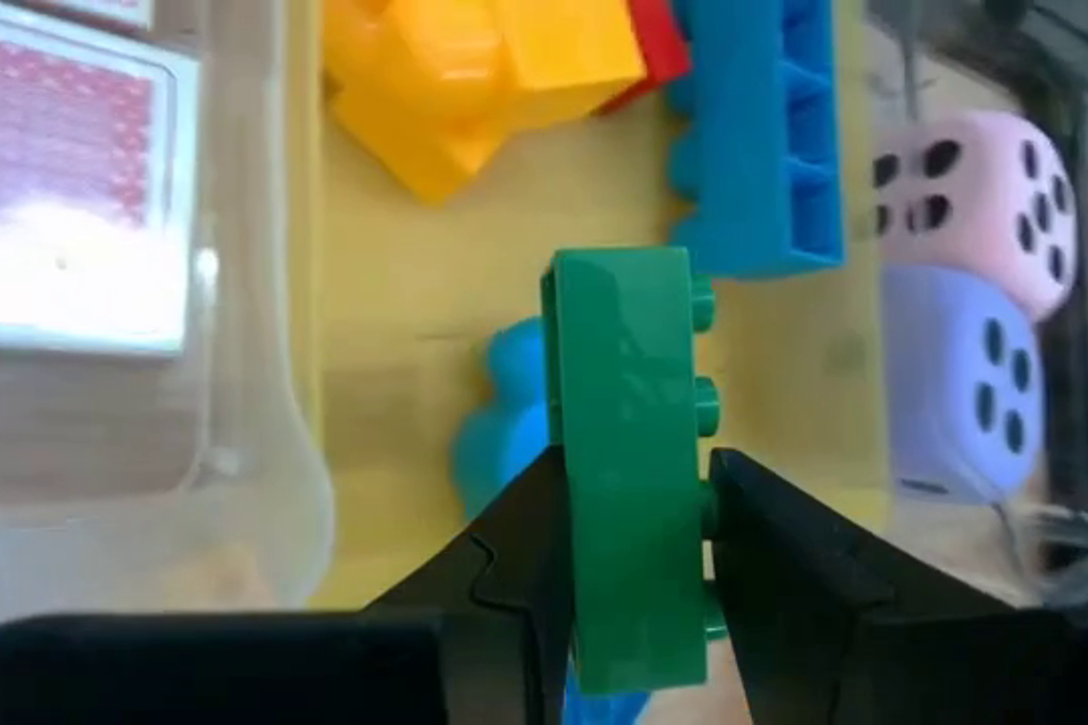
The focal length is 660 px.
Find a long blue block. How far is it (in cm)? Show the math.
Location: (754, 154)
Edge pixels: (678, 140), (837, 134)
Span in the image = sqrt((837 - 678)**2 + (140 - 134)**2) = 159 px
Actual span ~ 5.5 cm
Distance from the camera = focal length * actual span / span in the image = 660 * 5.5 / 159 = 22.8 cm
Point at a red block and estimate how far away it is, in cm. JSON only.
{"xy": [665, 49], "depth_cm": 21.3}
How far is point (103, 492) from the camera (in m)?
0.148
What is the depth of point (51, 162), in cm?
12.7
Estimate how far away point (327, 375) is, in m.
0.177
